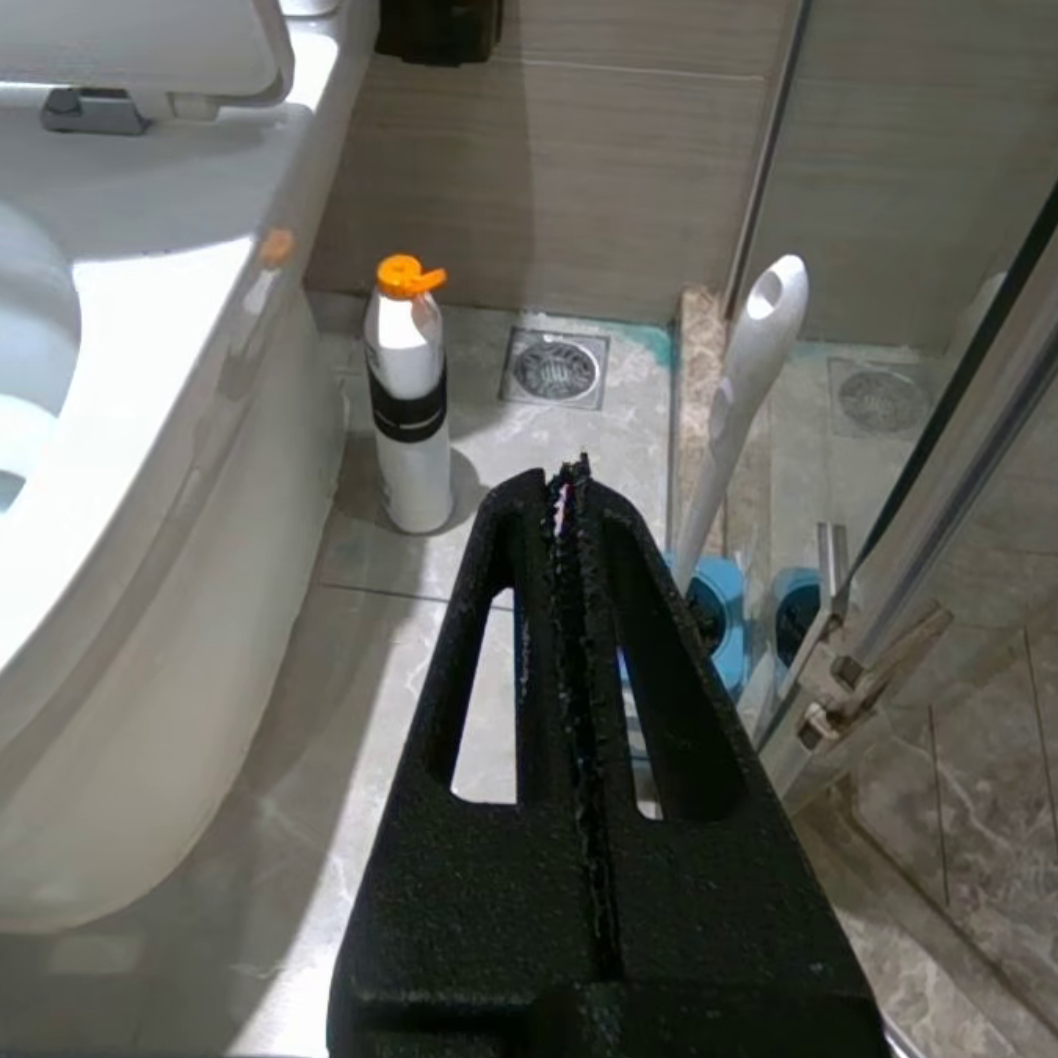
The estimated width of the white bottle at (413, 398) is six centimetres.
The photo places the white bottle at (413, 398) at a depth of seventy-three centimetres.
